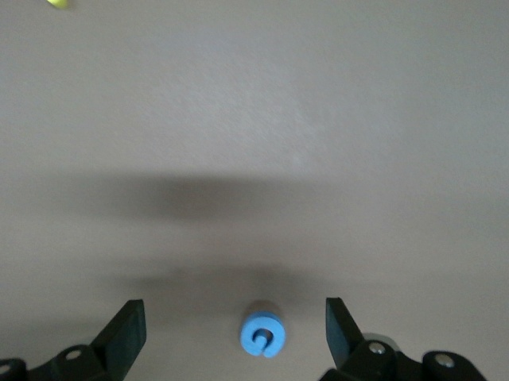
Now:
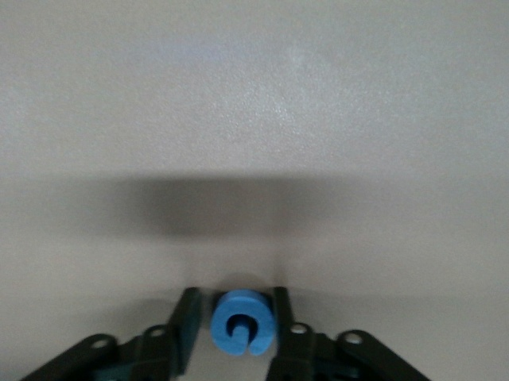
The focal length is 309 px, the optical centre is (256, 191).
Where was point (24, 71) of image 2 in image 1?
[121, 166]
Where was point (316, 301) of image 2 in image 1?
[305, 324]
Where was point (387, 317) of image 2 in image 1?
hidden
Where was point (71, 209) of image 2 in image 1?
[145, 258]
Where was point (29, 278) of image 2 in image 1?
[110, 303]
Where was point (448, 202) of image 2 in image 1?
[393, 264]
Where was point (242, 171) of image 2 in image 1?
[263, 239]
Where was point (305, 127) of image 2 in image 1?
[305, 212]
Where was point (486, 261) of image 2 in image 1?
[415, 302]
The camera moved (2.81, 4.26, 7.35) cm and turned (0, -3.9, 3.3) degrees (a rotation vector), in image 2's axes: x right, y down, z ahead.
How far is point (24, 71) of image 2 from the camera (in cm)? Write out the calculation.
Same point in image 1: (121, 166)
Lens distortion: small
Without the rotation = (121, 166) rotated by (0, 3.9, -3.3) degrees = (144, 174)
Shift in x = 144 − 24 = 120 px
Pixels from centre = 144 − 256 = -112 px
Depth = (focal length × move right − pixels from centre × move ahead) ÷ shift = (309 × 2.81 − (-112) × 7.35) ÷ 120 = (868.29 − (-823.2)) ÷ 120 = 1691.49 ÷ 120 = 14.1 cm
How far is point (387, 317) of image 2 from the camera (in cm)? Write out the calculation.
Same point in image 1: hidden, so can't triangulate
Depth by eye ≈ 15.5 cm
